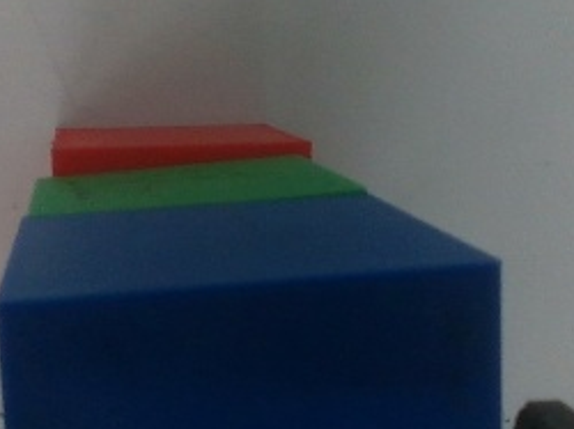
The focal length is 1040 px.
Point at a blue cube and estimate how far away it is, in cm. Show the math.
Location: (253, 345)
Endpoints: (8, 418), (500, 414)
Apparent size = sqrt((500 - 8)^2 + (418 - 414)^2) = 492 px
Physical size: about 5.3 cm
Distance = focal length * physical size / apparent size = 1040 * 5.3 / 492 = 11.2 cm
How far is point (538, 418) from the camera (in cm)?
11.2
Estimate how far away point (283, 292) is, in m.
0.12
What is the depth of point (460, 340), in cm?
11.3
